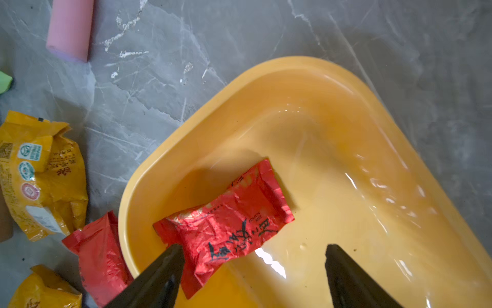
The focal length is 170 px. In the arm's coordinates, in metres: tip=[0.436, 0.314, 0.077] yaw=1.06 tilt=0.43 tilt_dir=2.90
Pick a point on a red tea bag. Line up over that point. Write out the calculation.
Red tea bag: pixel (219, 230)
Going straight down, the gripper lands at: (257, 227)
Gap right in the picture: about -0.026 m
Gap up in the picture: about 0.000 m
Picture right, in the arm's axes = (cos(yaw), sin(yaw)) = (cos(1.06), sin(1.06)) = (0.489, 0.872)
Picture up, in the arm's axes = (-sin(yaw), cos(yaw)) = (-0.872, 0.489)
Move = gap right * picture right + gap up * picture up = -0.026 * (0.489, 0.872) + 0.000 * (-0.872, 0.489) = (-0.013, -0.023) m
Target = tip + move = (0.436, 0.314) + (-0.013, -0.023) = (0.423, 0.291) m
Distance to move = sqrt((-0.013)^2 + (-0.023)^2) = 0.026 m
Lined up already (within 0.02 m)? 0.026 >= 0.02, so no
